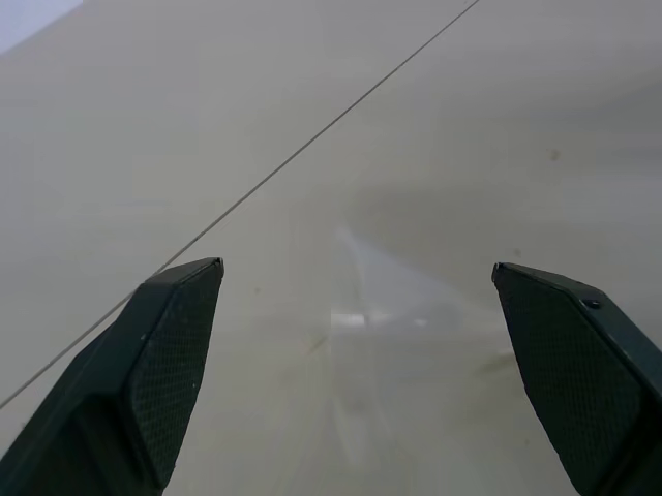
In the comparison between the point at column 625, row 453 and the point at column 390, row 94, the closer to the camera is the point at column 625, row 453.
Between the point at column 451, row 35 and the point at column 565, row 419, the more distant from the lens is the point at column 451, row 35.
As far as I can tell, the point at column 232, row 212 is 215 mm from the camera.
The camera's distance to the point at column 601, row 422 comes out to 64 mm.
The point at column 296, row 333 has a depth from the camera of 149 mm.
